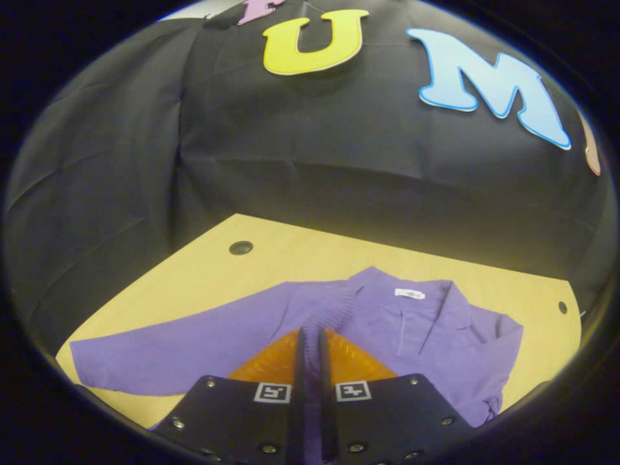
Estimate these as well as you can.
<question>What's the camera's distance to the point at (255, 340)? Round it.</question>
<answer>roughly 22 centimetres</answer>
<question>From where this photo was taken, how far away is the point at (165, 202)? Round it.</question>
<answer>roughly 63 centimetres</answer>
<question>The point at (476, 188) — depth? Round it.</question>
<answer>roughly 28 centimetres</answer>
